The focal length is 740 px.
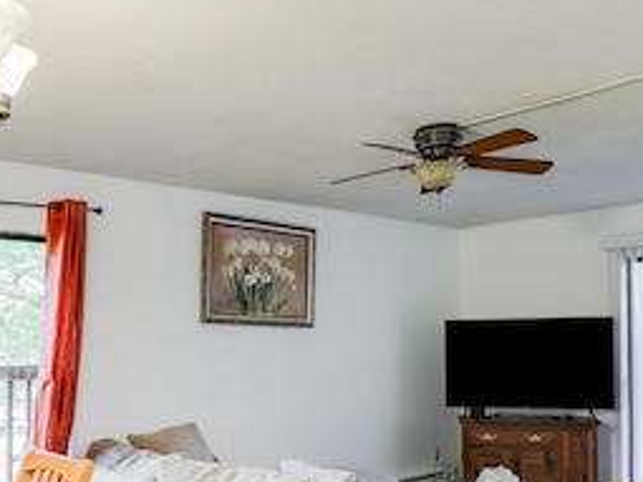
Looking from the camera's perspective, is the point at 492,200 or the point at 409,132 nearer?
the point at 409,132

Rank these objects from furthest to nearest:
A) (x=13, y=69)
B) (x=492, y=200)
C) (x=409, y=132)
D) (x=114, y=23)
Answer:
(x=492, y=200) → (x=409, y=132) → (x=114, y=23) → (x=13, y=69)

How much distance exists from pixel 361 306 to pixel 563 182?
167 centimetres

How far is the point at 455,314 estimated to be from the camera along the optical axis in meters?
6.70

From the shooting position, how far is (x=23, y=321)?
3.84m

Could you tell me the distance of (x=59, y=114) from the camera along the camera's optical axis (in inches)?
123

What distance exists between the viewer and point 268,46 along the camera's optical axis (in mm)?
2589

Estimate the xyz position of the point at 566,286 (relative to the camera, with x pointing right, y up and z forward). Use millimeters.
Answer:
(1816, -388, 6105)

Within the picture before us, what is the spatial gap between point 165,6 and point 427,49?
92cm

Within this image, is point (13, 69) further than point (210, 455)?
No

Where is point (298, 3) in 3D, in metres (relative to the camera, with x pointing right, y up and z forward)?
(-0.09, 0.67, 2.29)

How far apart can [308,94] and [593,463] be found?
364cm

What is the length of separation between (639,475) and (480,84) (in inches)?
150

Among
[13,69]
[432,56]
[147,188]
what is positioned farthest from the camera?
[147,188]

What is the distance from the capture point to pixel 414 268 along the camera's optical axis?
6331 mm

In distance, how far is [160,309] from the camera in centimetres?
443

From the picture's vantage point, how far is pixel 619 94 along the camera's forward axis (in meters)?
3.29

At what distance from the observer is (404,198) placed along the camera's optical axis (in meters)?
5.31

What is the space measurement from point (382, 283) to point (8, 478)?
3.30 metres

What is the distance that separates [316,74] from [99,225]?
190 centimetres

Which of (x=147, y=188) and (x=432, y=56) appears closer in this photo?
(x=432, y=56)

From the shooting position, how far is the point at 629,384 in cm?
569

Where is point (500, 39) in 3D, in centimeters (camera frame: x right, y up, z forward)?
(54, 63, 264)
